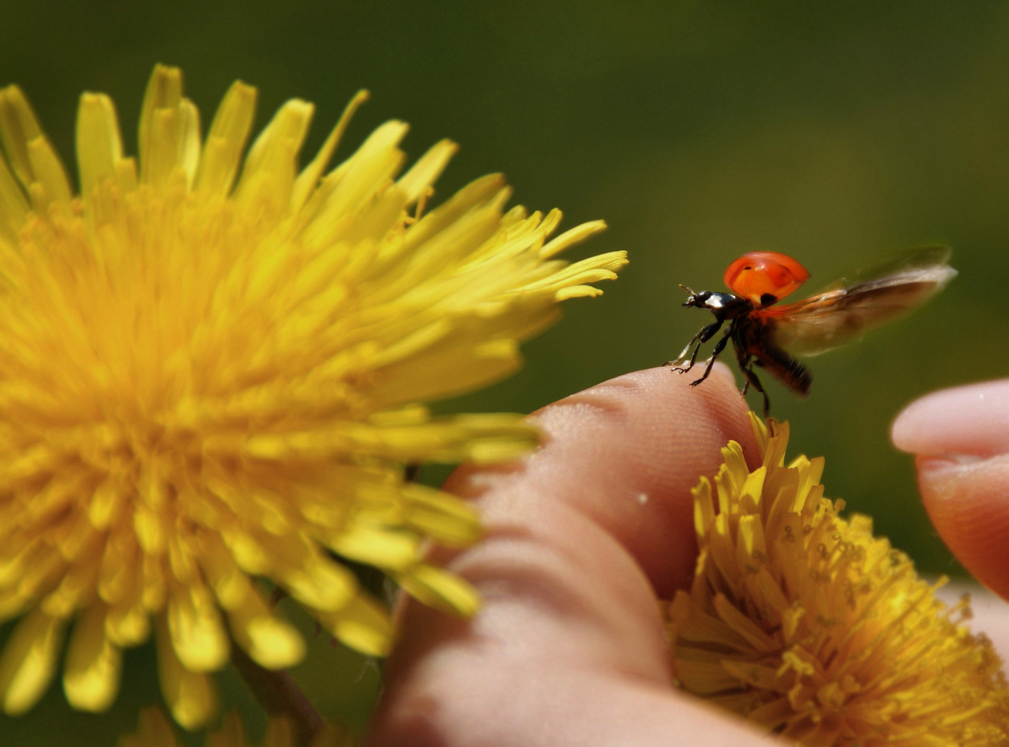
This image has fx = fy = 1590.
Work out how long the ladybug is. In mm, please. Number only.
16
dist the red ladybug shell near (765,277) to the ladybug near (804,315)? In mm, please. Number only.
3
